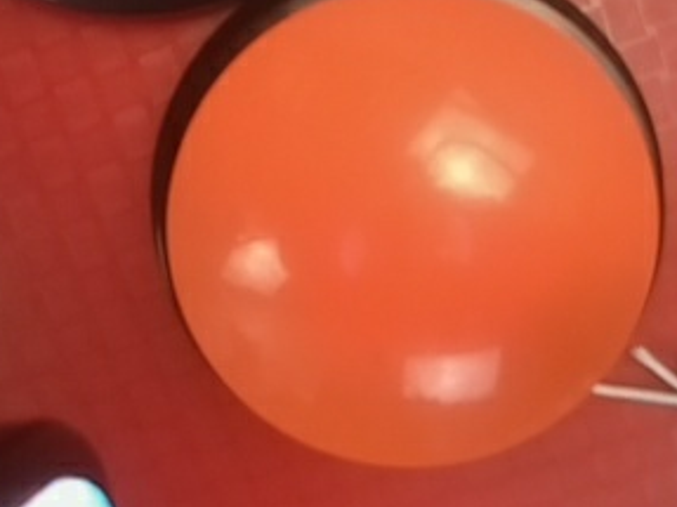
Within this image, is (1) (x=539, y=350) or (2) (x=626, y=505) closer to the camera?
(1) (x=539, y=350)

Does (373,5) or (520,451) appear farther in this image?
(520,451)

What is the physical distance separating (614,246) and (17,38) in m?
0.110

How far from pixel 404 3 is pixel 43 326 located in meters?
0.093

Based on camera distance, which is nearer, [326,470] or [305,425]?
[305,425]

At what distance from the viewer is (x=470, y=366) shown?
113 millimetres

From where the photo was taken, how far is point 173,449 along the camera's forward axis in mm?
155

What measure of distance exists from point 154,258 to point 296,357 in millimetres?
46

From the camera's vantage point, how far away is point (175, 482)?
0.156m

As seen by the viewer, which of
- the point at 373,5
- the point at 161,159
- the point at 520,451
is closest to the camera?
the point at 373,5

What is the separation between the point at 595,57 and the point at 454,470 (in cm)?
8.4

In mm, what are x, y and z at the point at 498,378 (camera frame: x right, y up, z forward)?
(23, -18, 113)

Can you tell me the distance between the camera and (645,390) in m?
0.145

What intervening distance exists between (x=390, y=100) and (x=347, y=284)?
2.7 centimetres

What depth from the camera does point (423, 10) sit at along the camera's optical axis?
10.5 cm

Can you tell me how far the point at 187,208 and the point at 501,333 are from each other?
0.158 ft

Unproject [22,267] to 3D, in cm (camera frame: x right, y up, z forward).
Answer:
(-5.9, -0.3, 15.0)

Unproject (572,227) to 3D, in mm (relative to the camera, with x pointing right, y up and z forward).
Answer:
(33, 4, 109)

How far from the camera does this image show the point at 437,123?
107mm

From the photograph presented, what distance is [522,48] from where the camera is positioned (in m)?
0.105

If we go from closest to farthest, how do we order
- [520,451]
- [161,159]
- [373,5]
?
1. [373,5]
2. [161,159]
3. [520,451]

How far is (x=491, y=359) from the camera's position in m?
0.113

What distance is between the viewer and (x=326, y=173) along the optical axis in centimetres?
10.9
